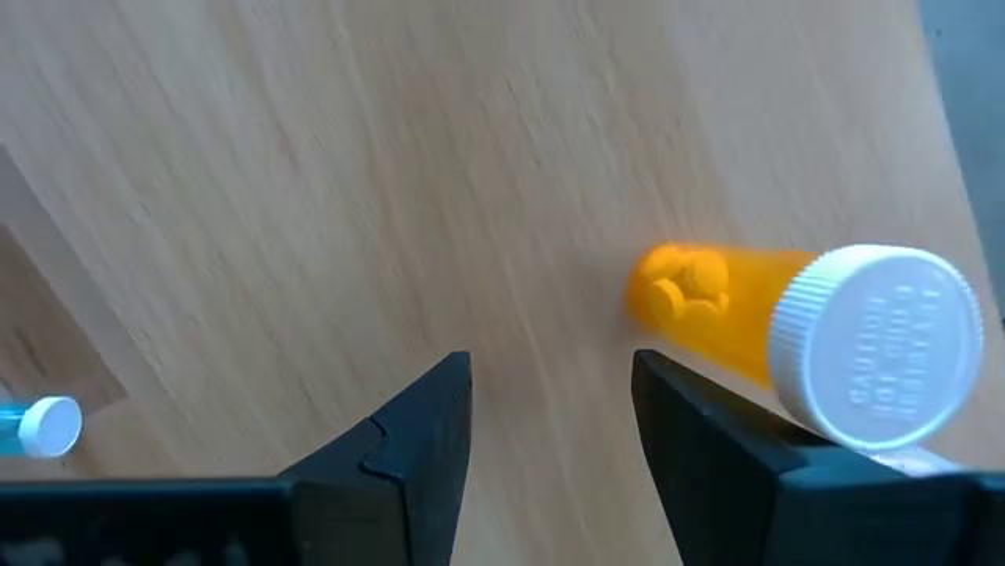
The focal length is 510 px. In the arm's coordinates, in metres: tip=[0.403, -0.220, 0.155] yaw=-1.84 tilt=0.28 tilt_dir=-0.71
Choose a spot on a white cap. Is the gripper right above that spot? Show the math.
White cap: pixel (877, 332)
Going straight down, the gripper lands at: (549, 357)
Error right in the picture ≈ 0.027 m
Error up in the picture ≈ 0.019 m
Picture right, in the arm's axes = (cos(yaw), sin(yaw)) = (cos(-1.84), sin(-1.84)) = (-0.266, -0.964)
Picture up, in the arm's axes = (-sin(yaw), cos(yaw)) = (0.964, -0.266)
Move = error right * picture right + error up * picture up = 0.027 * (-0.266, -0.964) + 0.019 * (0.964, -0.266) = (0.011, -0.031) m
Target = tip + move = (0.403, -0.220) + (0.011, -0.031) = (0.414, -0.251) m
Length of the move = sqrt(0.011^2 + (-0.031)^2) = 0.033 m
Lined up (within 0.02 m)? 0.033 >= 0.02, so no
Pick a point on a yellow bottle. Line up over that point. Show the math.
Yellow bottle: pixel (842, 324)
Going straight down, the gripper lands at: (549, 357)
Error right in the picture ≈ 0.022 m
Error up in the picture ≈ 0.019 m
Picture right, in the arm's axes = (cos(yaw), sin(yaw)) = (cos(-1.84), sin(-1.84)) = (-0.266, -0.964)
Picture up, in the arm's axes = (-sin(yaw), cos(yaw)) = (0.964, -0.266)
Move = error right * picture right + error up * picture up = 0.022 * (-0.266, -0.964) + 0.019 * (0.964, -0.266) = (0.012, -0.026) m
Target = tip + move = (0.403, -0.220) + (0.012, -0.026) = (0.415, -0.246) m
Length of the move = sqrt(0.012^2 + (-0.026)^2) = 0.029 m
Lined up to begin with (within 0.02 m)? 0.029 >= 0.02, so no
